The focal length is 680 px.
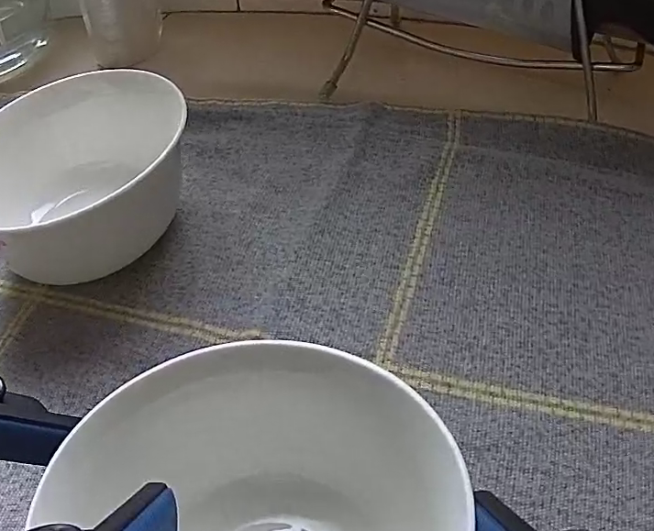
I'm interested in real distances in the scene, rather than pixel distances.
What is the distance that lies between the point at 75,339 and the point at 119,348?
2.1 cm

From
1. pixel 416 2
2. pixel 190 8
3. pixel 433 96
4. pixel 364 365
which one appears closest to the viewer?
pixel 364 365

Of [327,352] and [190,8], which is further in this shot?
[190,8]

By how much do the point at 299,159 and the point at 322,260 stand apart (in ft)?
0.235

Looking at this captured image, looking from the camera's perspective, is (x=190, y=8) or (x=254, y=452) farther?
(x=190, y=8)

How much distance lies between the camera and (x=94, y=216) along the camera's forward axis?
0.761ft

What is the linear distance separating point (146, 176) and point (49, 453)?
0.114 m

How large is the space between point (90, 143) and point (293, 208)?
4.09 inches

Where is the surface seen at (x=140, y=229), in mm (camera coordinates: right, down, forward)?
(-72, -15, 259)

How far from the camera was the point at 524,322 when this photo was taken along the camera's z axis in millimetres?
243

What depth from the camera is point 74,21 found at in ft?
1.605

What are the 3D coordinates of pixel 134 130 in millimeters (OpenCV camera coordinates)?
(-88, -63, 301)

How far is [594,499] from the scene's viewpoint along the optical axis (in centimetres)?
19.2

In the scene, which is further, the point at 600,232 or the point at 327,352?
the point at 600,232

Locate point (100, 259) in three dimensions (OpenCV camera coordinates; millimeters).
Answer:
(-88, -4, 255)

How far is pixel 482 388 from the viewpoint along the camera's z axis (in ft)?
0.738

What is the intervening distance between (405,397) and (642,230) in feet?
0.596

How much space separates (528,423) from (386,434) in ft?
0.283

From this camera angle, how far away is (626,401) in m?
0.215

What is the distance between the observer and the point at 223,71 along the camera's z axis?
0.396 metres

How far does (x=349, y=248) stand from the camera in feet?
0.912

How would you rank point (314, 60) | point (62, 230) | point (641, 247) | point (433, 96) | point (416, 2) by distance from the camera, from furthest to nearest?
point (314, 60), point (433, 96), point (416, 2), point (641, 247), point (62, 230)

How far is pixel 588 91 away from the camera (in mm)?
305
